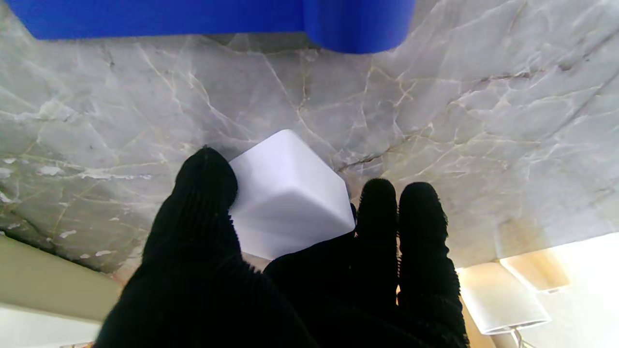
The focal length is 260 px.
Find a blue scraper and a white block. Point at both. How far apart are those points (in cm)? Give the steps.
Blue scraper: at (203, 17), depth ~ 6.9 cm
White block: at (290, 197), depth ~ 10.0 cm
Difference across the image ~ 5.4 cm
Depth difference = 10.0 - 6.9 = 3.1 cm
Total distance = sqrt(difference across the image**2 + depth difference**2) = sqrt(5.4**2 + 3.1**2) = 6.2 cm
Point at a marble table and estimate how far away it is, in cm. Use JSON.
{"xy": [459, 111], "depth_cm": 11.9}
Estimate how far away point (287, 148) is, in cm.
10.5
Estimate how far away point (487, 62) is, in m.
0.100
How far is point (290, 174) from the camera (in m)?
0.098
